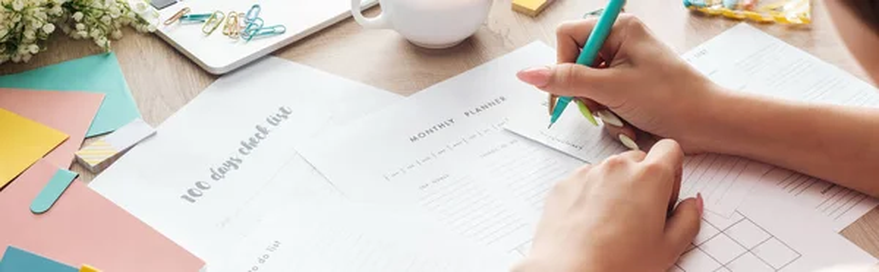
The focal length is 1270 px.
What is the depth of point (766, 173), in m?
0.687
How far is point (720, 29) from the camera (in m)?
0.799
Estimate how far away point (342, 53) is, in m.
0.798
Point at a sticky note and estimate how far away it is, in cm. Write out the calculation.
Position in the image: (113, 145)
Edges: (79, 163), (148, 125)
Apparent span = sqrt((148 - 79)**2 + (163 - 125)**2) = 79 px
Actual span ~ 4.5 cm
Depth = focal length * actual span / apparent span = 1270 * 4.5 / 79 = 72.3 cm
